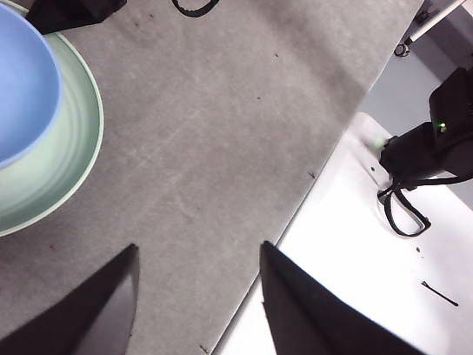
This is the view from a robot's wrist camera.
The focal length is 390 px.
If the green plate at x=77, y=150 were pushed sideways toward the image's middle, would it go right or left? Answer: right
To slide the green plate at x=77, y=150 toward the centre of the photo, which side of it should I push, right or left? Answer: left
